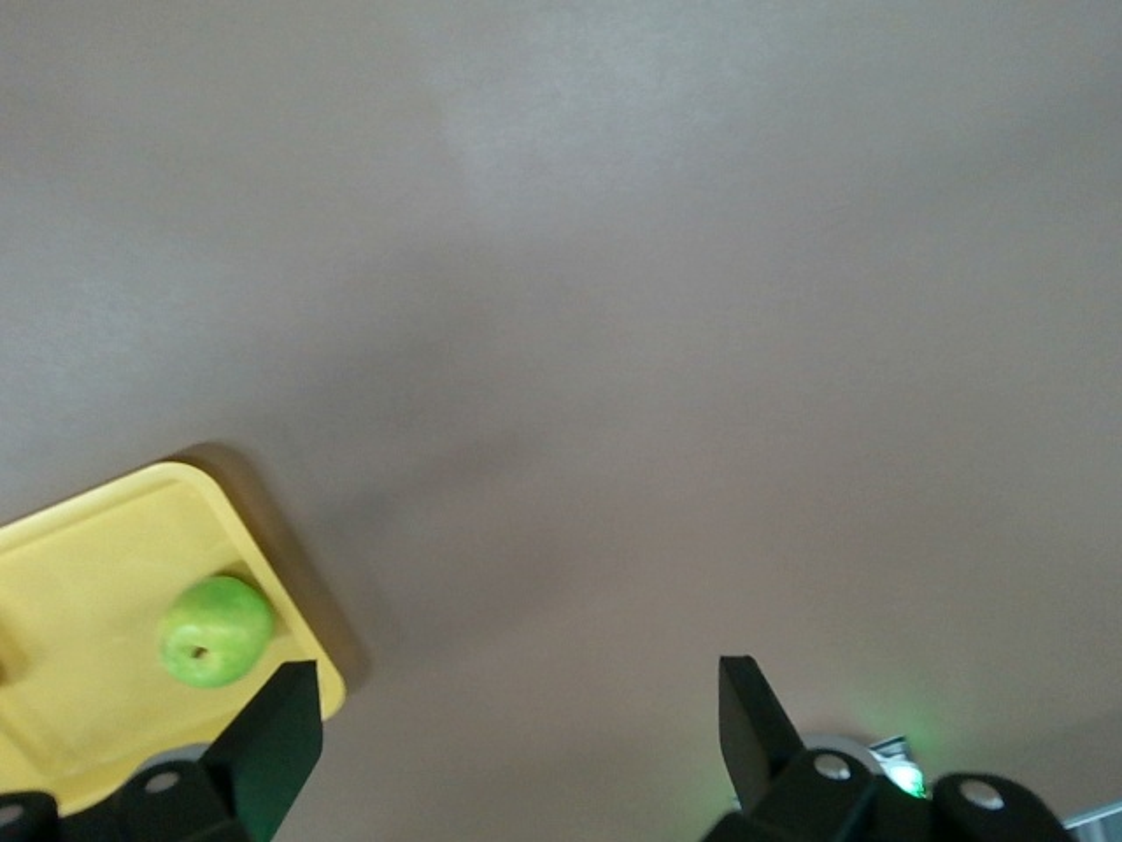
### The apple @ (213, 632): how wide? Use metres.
0.077 metres

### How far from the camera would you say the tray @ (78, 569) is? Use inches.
21.8 inches

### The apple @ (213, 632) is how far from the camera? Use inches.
20.0 inches

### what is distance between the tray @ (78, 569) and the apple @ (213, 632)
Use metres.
0.148 metres

